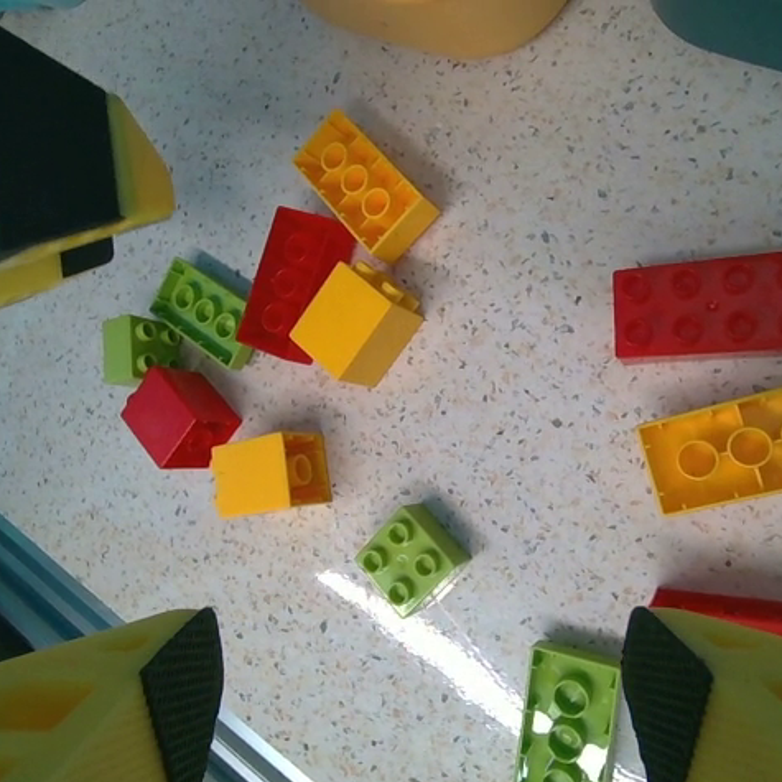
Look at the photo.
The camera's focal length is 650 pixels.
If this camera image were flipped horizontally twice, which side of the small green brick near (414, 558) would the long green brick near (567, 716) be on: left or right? right
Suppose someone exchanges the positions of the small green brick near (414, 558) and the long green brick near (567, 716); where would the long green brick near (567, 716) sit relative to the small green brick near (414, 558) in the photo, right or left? left
